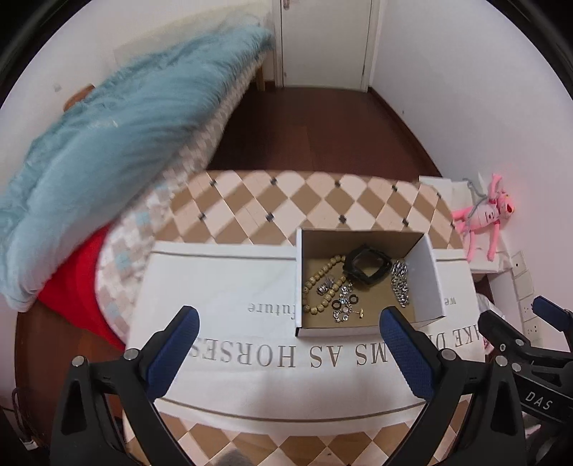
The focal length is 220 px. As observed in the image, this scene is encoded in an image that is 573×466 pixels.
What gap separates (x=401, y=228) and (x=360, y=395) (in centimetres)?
27.5

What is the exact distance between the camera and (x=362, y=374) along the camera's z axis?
23.5 centimetres

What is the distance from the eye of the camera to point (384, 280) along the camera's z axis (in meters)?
0.300

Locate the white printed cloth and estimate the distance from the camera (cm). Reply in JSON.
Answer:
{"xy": [222, 287], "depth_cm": 29.9}

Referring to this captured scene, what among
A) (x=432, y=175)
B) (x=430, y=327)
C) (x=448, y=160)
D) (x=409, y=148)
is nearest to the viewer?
(x=430, y=327)

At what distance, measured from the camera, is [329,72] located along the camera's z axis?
1.605 meters

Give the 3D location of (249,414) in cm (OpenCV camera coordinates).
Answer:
(-4.7, 21.1, 21.0)

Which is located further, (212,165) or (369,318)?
(212,165)

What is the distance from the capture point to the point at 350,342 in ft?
0.847

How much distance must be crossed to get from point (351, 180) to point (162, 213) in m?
0.373

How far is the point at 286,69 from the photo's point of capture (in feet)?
5.224

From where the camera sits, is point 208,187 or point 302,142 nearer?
point 208,187

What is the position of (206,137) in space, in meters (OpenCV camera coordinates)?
(-0.223, -0.291, 0.523)

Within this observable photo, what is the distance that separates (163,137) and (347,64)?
2.042 metres

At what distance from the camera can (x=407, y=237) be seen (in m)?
0.270

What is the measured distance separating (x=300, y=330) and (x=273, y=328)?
0.215 feet

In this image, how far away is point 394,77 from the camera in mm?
1222

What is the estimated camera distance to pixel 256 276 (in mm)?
309
